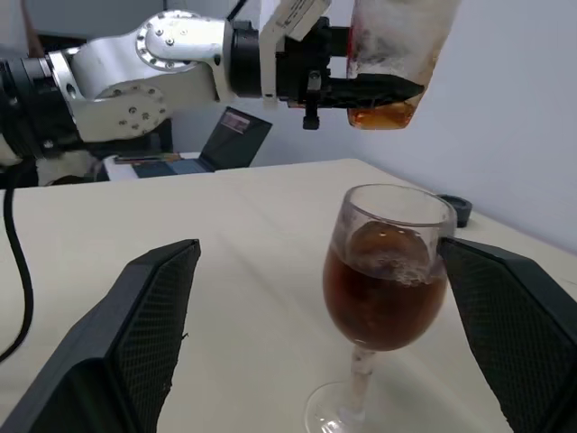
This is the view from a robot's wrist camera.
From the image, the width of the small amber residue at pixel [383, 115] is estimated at 1.8 centimetres.
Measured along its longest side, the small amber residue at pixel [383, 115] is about 4.8 centimetres.
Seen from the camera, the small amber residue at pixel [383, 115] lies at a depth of 27.5 centimetres.
